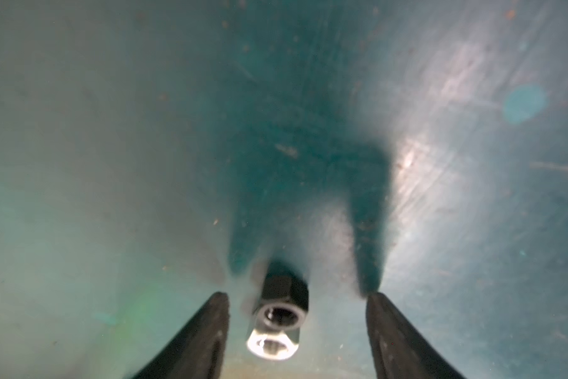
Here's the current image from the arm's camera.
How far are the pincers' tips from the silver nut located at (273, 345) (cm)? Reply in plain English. Right now, the silver nut located at (273, 345) is 2.4 cm from the gripper tips.
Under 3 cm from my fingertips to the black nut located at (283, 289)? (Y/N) Y
